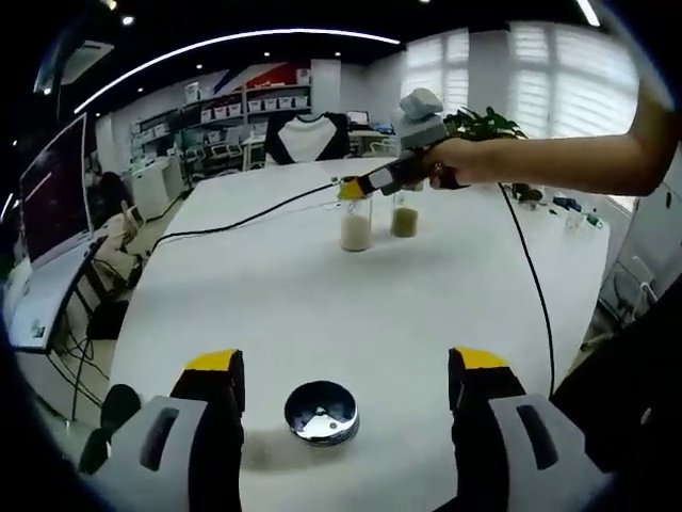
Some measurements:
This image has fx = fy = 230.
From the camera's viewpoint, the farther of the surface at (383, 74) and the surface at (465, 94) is the surface at (383, 74).
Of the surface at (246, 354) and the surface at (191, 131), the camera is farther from the surface at (191, 131).
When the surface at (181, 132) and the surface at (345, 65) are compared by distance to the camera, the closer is the surface at (181, 132).
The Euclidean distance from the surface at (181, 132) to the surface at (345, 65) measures 381 cm.
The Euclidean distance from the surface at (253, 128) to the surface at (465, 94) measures 369 cm.
